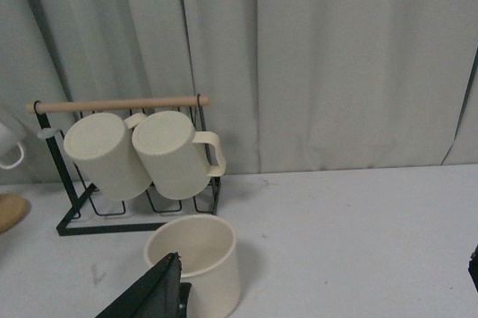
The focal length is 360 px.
Along the gripper's pointing direction, how far is the fingertip plane from the cup near 203,238? Reply in plain English.
=> About 9.9 inches, forward only.
The cup near 203,238 is on the left or the right of the end effector? Reply in plain English.
=> Hmm, left.
